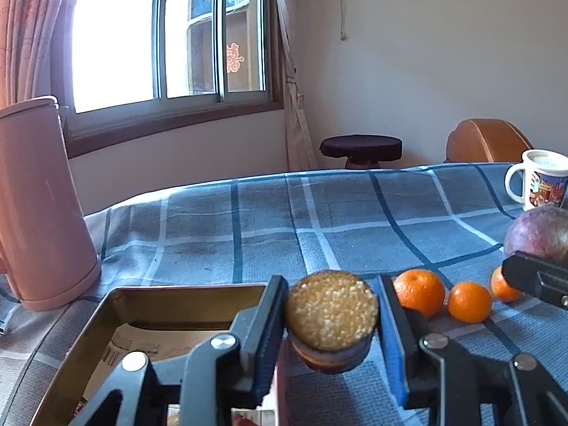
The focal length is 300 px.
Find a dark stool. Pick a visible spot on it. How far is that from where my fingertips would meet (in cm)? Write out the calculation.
Where the fingertips would meet: at (328, 286), depth ≈ 13.1 cm
Dark stool: at (364, 150), depth ≈ 206.9 cm
Forward = object depth - fingertip depth = 206.9 - 13.1 = 193.8 cm
Right of the fingertips ≈ 24.3 cm
Down from the fingertips ≈ -42.3 cm
Distance = sqrt(forward^2 + right^2 + down^2) = sqrt(193.8^2 + 24.3^2 + (-42.3)^2) = 199.8 cm
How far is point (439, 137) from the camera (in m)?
2.391
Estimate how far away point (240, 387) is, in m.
0.066
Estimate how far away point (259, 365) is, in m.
0.072
